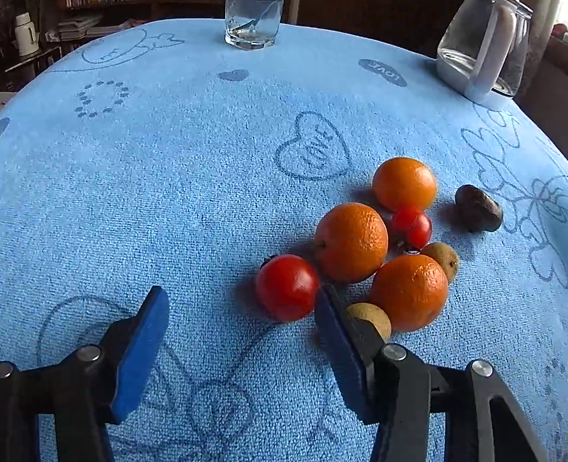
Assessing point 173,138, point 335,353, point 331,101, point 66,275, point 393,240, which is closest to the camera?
point 335,353

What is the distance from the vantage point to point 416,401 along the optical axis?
6.1 cm

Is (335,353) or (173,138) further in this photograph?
(173,138)

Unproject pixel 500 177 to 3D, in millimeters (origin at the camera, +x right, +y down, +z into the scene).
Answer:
(225, -50, 264)

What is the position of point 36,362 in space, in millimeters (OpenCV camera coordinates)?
(-106, 62, 98)

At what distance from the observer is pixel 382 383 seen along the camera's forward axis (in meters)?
0.073

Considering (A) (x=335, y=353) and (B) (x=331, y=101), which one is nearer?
(A) (x=335, y=353)

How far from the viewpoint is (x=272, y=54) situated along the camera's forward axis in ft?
1.124

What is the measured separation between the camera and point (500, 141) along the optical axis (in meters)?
0.315

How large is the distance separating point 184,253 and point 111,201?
5.8 centimetres

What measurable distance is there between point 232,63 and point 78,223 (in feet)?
0.821

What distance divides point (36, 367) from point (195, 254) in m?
0.099

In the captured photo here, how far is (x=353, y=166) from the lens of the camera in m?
0.227

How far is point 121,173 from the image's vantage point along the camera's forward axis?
0.178 metres

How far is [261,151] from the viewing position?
0.711 feet

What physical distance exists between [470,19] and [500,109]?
0.152 metres

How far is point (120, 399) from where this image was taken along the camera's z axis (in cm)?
6.1

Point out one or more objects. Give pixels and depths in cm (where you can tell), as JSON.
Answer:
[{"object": "dark fruit", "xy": [478, 208], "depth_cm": 18.9}, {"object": "small tomato", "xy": [412, 226], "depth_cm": 17.2}, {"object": "blue tablecloth", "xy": [153, 180], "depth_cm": 18.0}, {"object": "large tomato", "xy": [287, 287], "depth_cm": 13.1}, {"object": "small brown fruit", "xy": [373, 318]}]
